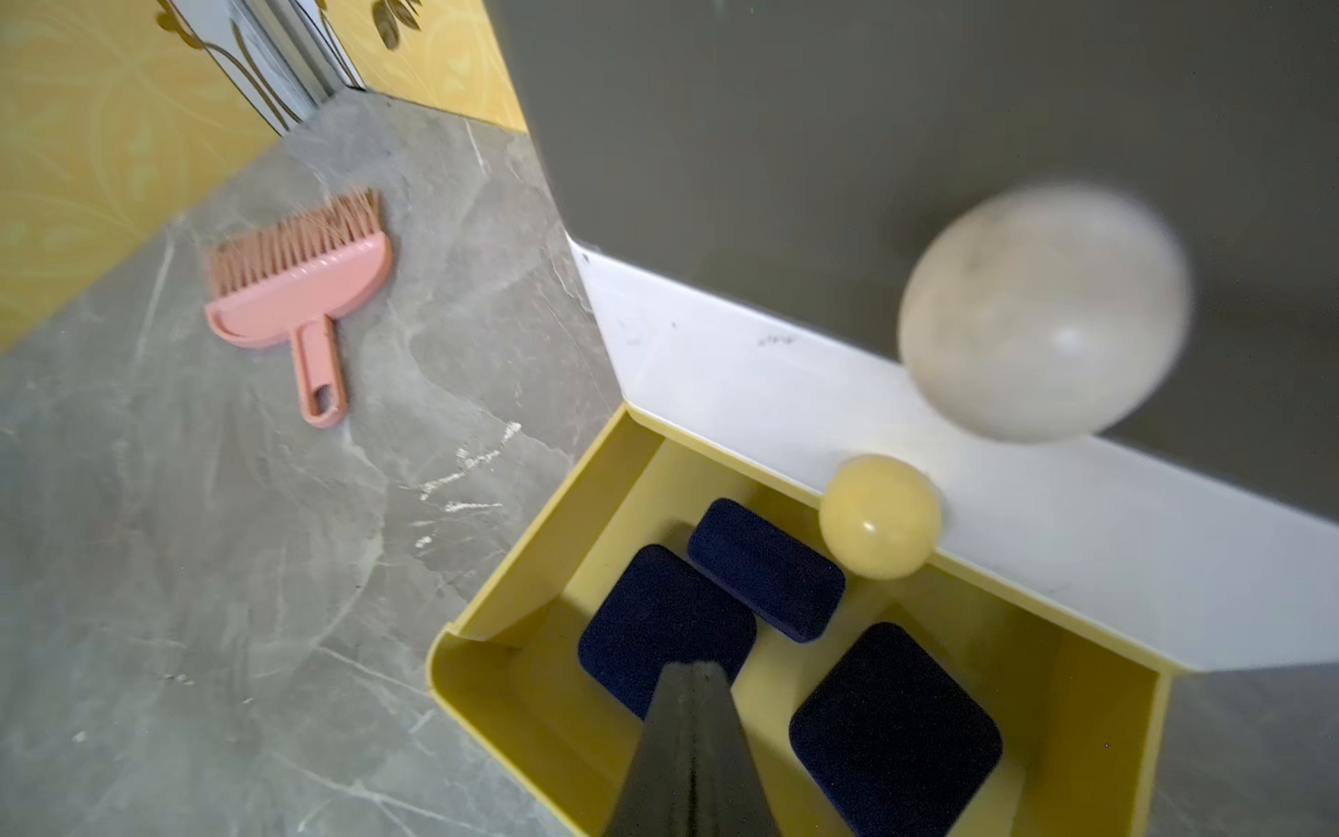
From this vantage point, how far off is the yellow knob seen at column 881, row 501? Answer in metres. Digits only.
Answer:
0.115
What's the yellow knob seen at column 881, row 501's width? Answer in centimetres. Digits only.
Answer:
2.9
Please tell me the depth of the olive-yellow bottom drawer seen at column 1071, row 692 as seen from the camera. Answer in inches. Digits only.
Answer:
6.9
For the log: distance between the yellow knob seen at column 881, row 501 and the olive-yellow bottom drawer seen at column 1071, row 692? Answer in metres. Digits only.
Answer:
0.136
